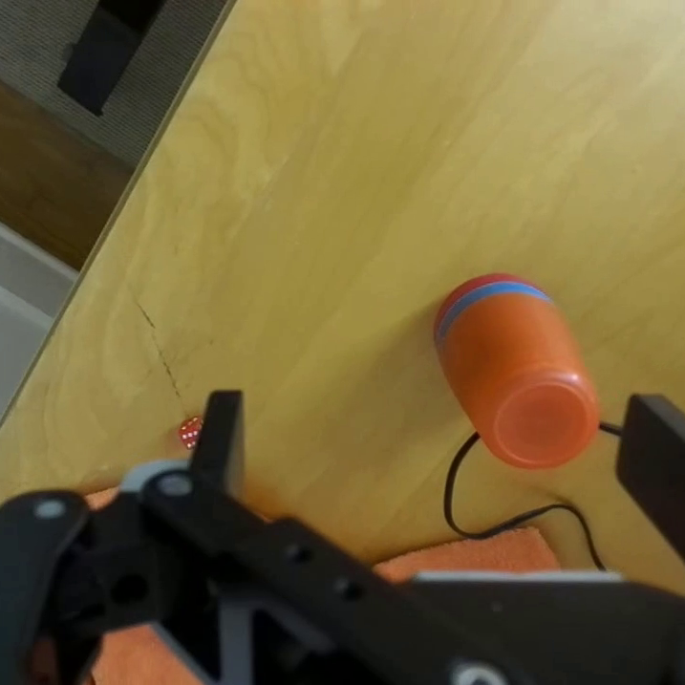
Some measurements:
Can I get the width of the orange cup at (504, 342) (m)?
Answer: 0.064 m
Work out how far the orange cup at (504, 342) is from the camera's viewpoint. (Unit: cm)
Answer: 34.7 cm
